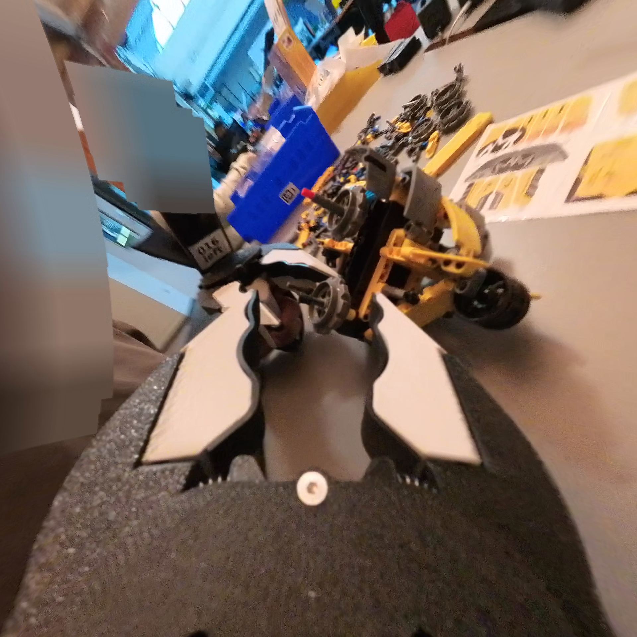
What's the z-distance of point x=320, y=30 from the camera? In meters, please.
approximately 3.737 meters
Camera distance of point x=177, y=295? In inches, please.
approximately 172.6 inches
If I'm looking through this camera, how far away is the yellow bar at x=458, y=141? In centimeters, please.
approximately 29.6 centimeters
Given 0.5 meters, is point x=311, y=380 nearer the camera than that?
yes
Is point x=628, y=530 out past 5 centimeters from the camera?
yes
